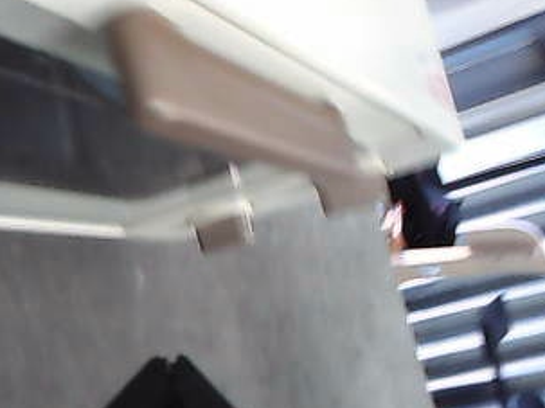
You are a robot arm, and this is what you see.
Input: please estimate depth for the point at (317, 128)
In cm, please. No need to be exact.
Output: 27 cm
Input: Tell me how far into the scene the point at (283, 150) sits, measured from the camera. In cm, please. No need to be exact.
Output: 24 cm
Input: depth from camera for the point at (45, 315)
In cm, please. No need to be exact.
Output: 41 cm
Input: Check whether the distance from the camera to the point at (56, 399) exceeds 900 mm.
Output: no
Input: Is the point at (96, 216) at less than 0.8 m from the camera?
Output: yes
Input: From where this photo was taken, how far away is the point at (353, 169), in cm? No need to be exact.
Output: 30 cm
